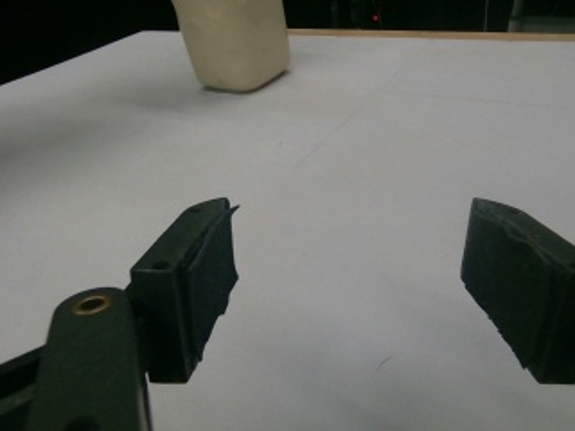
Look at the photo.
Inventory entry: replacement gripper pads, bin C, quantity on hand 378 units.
What's the additional depth of pixel (521,43) compared with pixel (371,214) in cm? A rough figure will do. -> around 16 cm
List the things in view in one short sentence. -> A white tabletop, a cream-coloured container and two dark gripper jaws are in view.
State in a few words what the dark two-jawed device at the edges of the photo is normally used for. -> Gripping and picking up objects
how far away is the point at (234,45) from pixel (207,175)
Give it in cm. A rough figure will do. -> around 14 cm
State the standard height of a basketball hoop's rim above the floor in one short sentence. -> A standard basketball rim is 10 feet (about 3.05 metres) above the floor.
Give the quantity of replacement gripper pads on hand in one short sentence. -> There are 378 units of replacement gripper pads on hand.
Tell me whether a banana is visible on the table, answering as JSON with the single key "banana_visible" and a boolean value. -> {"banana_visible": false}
